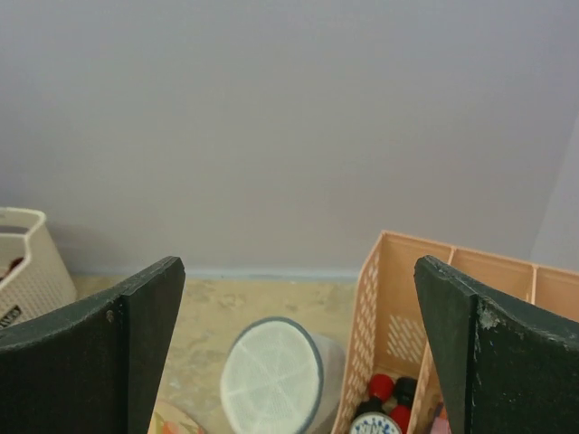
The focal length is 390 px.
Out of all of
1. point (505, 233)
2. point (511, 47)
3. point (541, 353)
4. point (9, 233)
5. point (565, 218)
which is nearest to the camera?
point (541, 353)

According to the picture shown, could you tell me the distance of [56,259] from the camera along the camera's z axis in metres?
0.739

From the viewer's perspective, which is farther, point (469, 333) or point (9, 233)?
point (9, 233)

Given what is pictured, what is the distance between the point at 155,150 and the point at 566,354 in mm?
709

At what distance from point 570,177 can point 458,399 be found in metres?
0.627

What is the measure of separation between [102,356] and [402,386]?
534 mm

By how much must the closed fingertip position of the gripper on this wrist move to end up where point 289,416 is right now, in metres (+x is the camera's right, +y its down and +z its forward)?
(-0.004, 0.233, 0.336)

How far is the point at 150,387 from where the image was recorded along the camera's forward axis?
118mm

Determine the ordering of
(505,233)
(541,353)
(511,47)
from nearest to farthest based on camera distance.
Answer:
1. (541,353)
2. (511,47)
3. (505,233)

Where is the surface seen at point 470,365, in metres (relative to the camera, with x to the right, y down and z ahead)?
(0.047, 0.039, 0.099)

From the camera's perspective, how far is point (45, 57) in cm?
62.5

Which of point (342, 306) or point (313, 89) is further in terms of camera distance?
point (342, 306)

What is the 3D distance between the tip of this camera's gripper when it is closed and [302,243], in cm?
62.8

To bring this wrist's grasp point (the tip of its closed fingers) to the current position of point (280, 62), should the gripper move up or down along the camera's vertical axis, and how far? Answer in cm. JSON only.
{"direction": "up", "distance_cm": 24.7}

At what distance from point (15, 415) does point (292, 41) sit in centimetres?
57.8

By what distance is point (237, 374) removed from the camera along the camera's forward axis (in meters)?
0.540

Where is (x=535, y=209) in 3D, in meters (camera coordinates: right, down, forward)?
(0.431, -0.014, 0.667)

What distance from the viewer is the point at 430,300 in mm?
132

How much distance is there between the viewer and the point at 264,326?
0.551 metres

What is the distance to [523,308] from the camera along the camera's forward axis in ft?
0.298

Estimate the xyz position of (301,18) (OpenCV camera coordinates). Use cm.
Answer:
(1.7, -27.7, 54.6)

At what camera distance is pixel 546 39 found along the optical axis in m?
0.518

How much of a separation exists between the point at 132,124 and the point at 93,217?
0.244m

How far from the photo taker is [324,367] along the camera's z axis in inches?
19.10

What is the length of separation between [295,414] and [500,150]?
50.3cm

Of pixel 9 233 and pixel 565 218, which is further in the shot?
pixel 9 233

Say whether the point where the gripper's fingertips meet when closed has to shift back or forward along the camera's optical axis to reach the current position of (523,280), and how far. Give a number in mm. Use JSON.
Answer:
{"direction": "forward", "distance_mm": 232}
